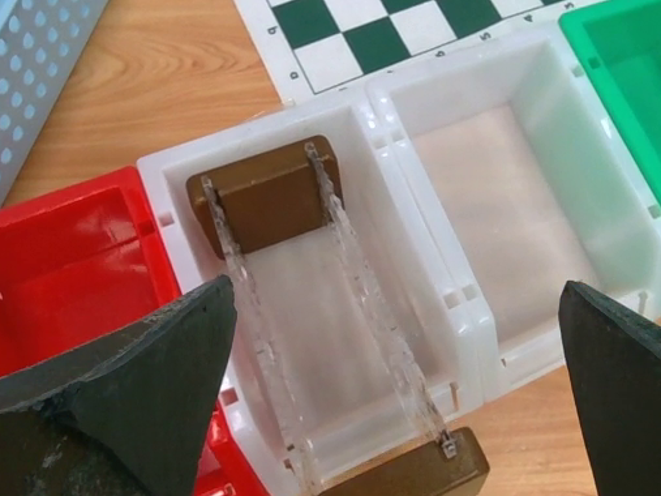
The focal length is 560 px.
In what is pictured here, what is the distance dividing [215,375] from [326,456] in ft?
0.570

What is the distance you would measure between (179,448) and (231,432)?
148 mm

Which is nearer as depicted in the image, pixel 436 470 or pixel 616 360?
pixel 616 360

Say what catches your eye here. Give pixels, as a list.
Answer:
- clear rack [284, 302]

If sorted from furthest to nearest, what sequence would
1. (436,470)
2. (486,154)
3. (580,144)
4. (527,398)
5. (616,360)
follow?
(486,154) → (527,398) → (580,144) → (436,470) → (616,360)

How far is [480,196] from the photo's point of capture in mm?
360

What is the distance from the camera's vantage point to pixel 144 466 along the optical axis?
3.99 inches

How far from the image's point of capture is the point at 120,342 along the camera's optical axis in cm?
10.3

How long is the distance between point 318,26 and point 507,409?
0.926 feet

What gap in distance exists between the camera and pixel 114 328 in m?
0.345

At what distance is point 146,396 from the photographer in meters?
0.102

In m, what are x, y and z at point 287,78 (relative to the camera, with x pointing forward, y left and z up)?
(0.382, 0.028, 0.114)

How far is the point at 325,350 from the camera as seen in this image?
0.336 meters

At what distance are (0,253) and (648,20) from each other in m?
0.392

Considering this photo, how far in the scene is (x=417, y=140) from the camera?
369 millimetres

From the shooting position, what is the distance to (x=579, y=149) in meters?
0.311

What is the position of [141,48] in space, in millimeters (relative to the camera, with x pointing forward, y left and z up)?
(389, 125, 133)

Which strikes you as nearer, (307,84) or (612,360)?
(612,360)
